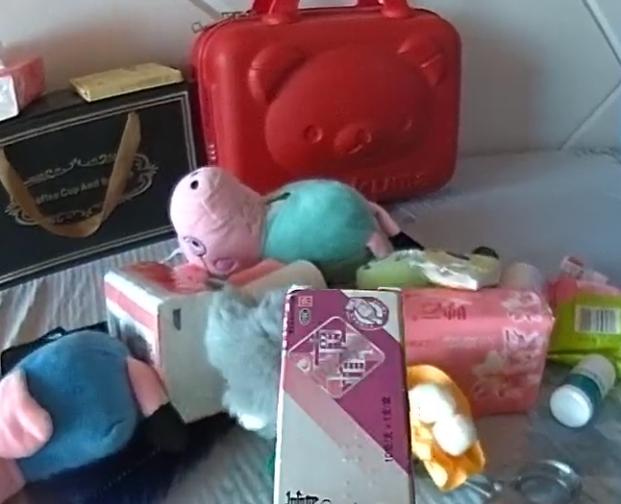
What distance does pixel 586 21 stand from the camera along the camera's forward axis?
86.3 centimetres

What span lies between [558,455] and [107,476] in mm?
319

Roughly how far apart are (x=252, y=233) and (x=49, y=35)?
394 millimetres

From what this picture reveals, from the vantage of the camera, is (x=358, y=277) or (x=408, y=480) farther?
(x=358, y=277)

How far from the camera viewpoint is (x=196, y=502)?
366 mm

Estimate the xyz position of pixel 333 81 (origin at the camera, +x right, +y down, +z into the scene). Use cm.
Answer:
(2.1, -18.2, 60.9)

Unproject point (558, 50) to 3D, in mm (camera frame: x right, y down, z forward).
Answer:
(391, -347, 874)

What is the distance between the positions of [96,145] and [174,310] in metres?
0.31

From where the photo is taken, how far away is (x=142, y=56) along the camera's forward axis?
0.70 m

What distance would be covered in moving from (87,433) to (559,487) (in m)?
0.32

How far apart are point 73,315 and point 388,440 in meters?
0.51

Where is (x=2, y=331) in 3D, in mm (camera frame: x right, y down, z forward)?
(-317, 68, 548)

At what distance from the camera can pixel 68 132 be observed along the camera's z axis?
578 millimetres

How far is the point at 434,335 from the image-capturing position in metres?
0.38

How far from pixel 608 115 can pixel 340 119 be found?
61.6cm

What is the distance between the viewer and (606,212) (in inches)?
28.94

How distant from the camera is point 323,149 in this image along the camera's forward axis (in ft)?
2.09

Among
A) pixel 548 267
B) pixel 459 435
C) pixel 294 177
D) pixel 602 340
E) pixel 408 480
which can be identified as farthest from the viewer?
pixel 294 177

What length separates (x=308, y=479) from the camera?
0.11m

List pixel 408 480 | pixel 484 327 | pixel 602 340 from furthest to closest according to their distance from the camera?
1. pixel 602 340
2. pixel 484 327
3. pixel 408 480

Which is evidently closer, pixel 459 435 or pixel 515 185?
pixel 459 435

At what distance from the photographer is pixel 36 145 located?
0.57 metres

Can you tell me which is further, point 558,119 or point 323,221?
point 558,119
